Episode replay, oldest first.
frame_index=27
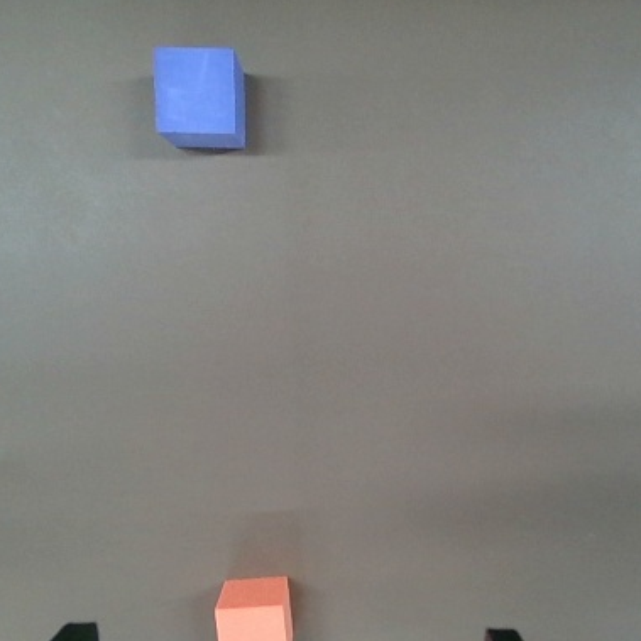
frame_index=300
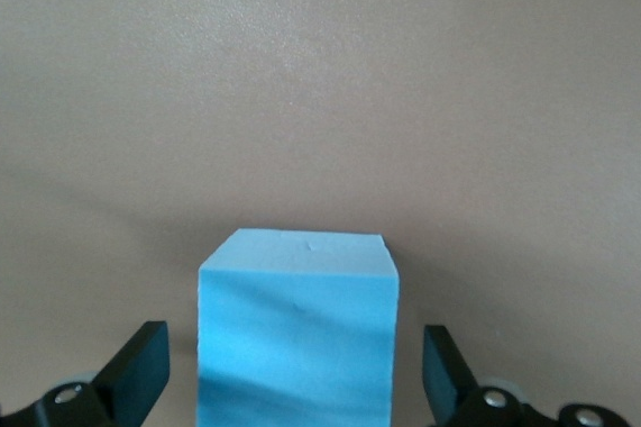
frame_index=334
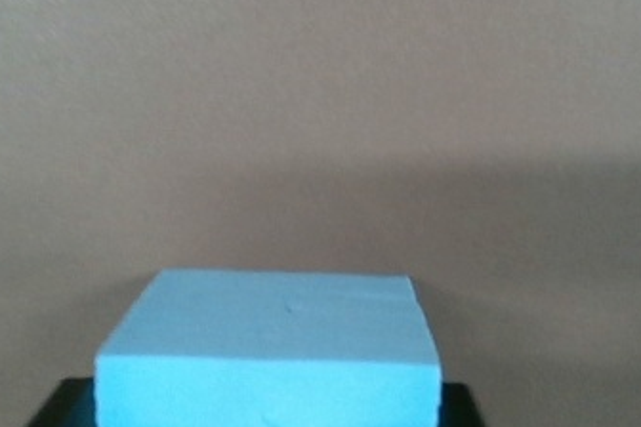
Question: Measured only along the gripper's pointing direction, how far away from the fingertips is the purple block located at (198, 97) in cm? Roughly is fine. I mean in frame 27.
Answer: 35 cm.

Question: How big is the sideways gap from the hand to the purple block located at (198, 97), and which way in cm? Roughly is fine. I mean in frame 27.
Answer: Left 9 cm.

